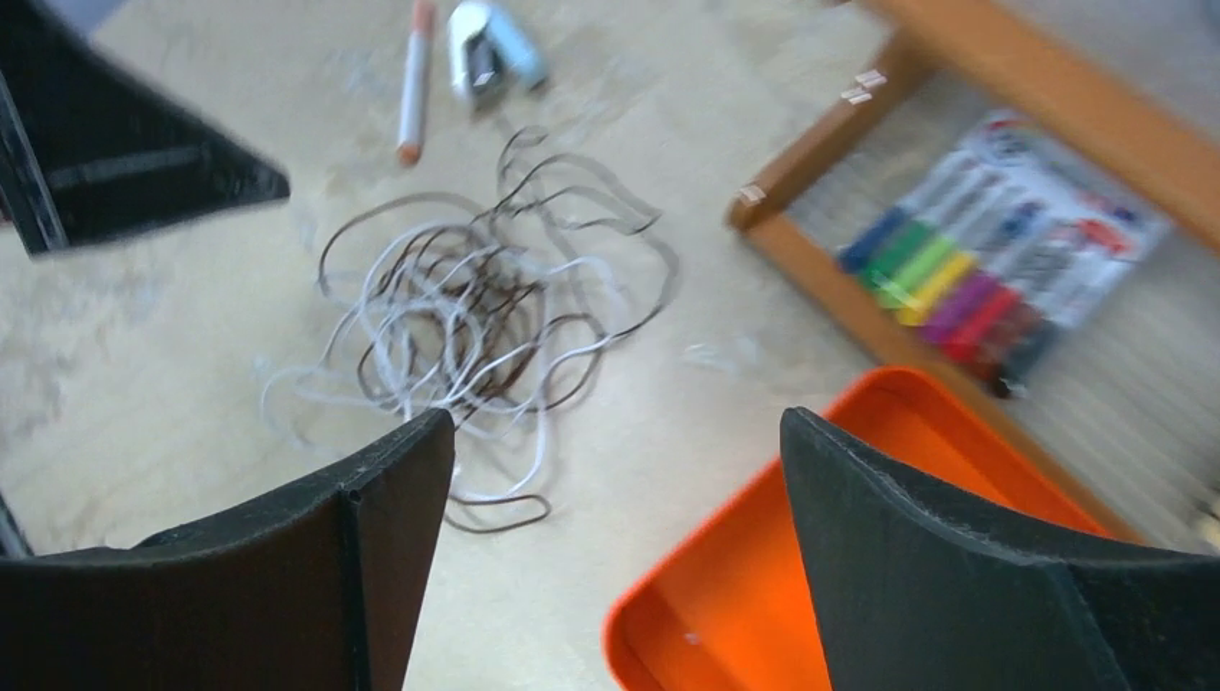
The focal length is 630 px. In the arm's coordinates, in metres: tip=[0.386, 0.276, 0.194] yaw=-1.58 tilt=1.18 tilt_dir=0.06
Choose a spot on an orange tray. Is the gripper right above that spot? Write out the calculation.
Orange tray: pixel (709, 626)
Where the gripper would land: (682, 482)
Gap right in the image: about 0.012 m
Gap up in the image: about -0.071 m
Image right, in the arm's axes = (cos(yaw), sin(yaw)) = (cos(-1.58), sin(-1.58)) = (-0.009, -1.000)
Image up, in the arm's axes = (-sin(yaw), cos(yaw)) = (1.000, -0.009)
Move = gap right * image right + gap up * image up = 0.012 * (-0.009, -1.000) + (-0.071) * (1.000, -0.009) = (-0.071, -0.011) m
Goal = tip + move = (0.386, 0.276) + (-0.071, -0.011) = (0.315, 0.265) m
Length of the move = sqrt((-0.071)^2 + (-0.011)^2) = 0.072 m
Lined up (within 0.02 m)? 0.072 >= 0.02, so no
